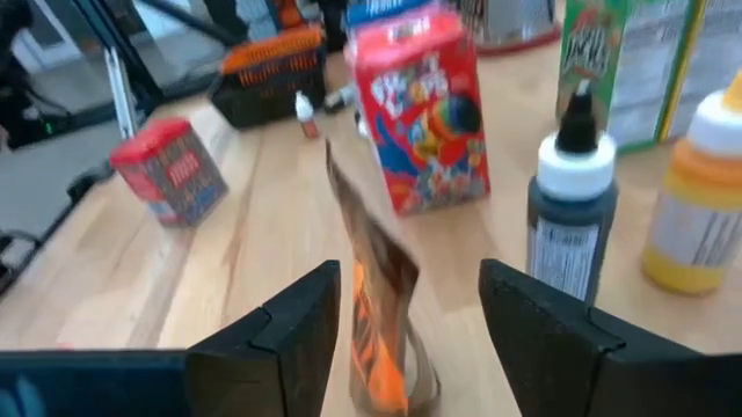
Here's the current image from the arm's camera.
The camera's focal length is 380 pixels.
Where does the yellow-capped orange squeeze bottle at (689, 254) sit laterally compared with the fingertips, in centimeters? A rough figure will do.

14 right

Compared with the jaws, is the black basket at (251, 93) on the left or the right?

left

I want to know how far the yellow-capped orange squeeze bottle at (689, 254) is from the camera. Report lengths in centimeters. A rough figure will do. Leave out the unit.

17

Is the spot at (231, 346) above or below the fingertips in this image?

below

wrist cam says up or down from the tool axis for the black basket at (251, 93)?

up

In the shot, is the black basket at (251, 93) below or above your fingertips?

above

